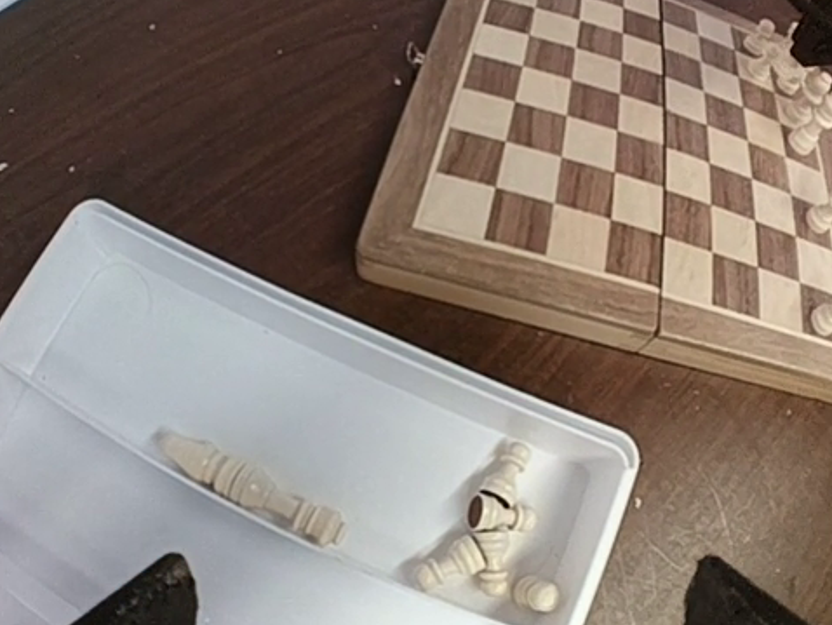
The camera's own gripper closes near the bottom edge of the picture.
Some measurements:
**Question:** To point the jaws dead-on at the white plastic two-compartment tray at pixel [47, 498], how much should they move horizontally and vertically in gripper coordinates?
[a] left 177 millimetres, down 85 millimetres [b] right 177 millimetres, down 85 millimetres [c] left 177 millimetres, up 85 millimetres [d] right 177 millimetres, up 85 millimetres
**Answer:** a

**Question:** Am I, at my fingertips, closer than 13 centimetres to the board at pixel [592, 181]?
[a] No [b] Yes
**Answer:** a

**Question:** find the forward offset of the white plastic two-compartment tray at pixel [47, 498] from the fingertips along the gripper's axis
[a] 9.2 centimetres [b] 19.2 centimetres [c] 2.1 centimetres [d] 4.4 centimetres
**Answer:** a

